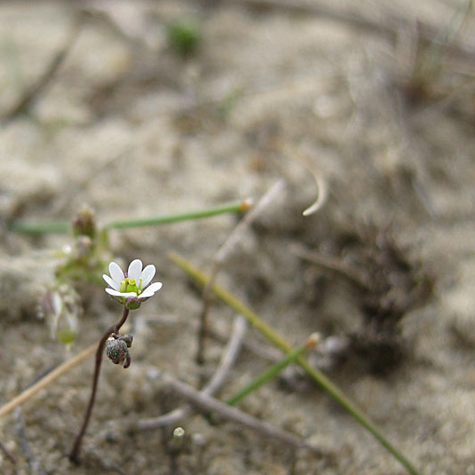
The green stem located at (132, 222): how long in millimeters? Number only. 25
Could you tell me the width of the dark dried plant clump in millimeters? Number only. 16
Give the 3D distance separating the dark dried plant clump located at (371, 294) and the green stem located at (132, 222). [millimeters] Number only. 26
